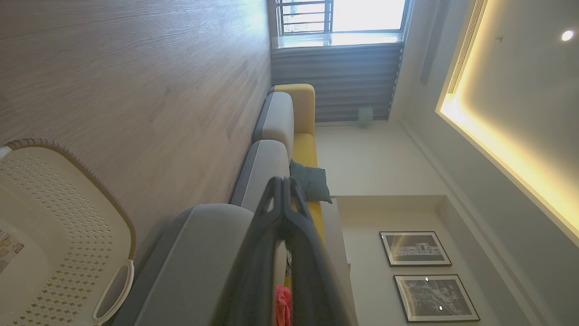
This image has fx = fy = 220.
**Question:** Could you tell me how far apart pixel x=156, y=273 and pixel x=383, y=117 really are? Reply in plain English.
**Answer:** A string stretched from pixel x=156, y=273 to pixel x=383, y=117 would measure 12.9 feet.

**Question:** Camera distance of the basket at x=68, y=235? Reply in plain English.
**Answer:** The distance between the lens and the basket at x=68, y=235 is 1.4 feet.

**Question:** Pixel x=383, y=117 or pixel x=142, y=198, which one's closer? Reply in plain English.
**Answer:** Of pixel x=383, y=117 and pixel x=142, y=198, the one nearer the lens is pixel x=142, y=198.

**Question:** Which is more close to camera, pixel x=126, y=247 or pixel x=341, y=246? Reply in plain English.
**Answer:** Of pixel x=341, y=246 and pixel x=126, y=247, the one nearer the lens is pixel x=126, y=247.

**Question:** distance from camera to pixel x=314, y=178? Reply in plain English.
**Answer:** The distance between the lens and pixel x=314, y=178 is 7.0 feet.

